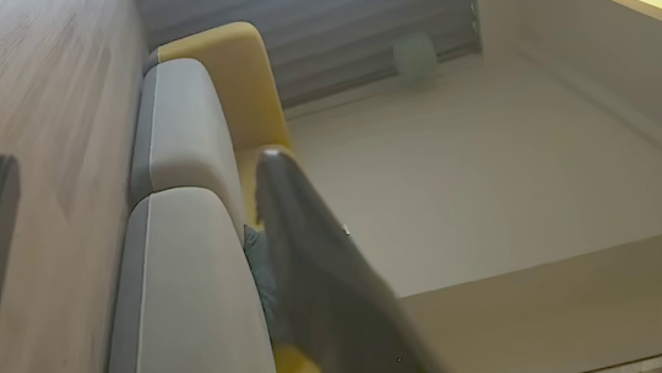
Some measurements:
Q1. Which is further into the scene, the spot at (218,47) or the spot at (468,54)?
A1. The spot at (468,54).

Q2. how much behind the spot at (139,207) is the spot at (104,47)
Report lengths in meters.
A2. 0.33 m.

Q3. Say which is nearer to the lens: the spot at (124,344) or the spot at (524,341).
A3. The spot at (124,344).

Q4. Under 0.8 m from the camera, the spot at (80,194)? True or false?
A4. False.

Q5. How far is the spot at (104,47) away from the spot at (139,207)? Report lengths in meters.
A5. 0.72 m.

Q6. Report the point-to-point distance between the spot at (218,47) and the spot at (524,341). Report lengths in meters.
A6. 1.71 m.

Q7. The spot at (124,344) from the spot at (80,194), distance? Report lengths in meters.
A7. 0.39 m.

